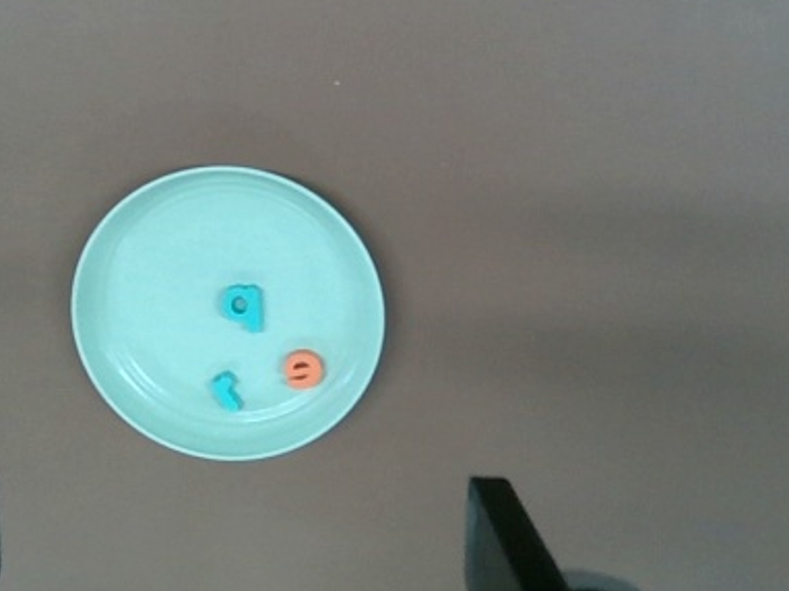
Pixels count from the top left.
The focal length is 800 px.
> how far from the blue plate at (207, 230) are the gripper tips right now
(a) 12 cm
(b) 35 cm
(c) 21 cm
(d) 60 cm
b
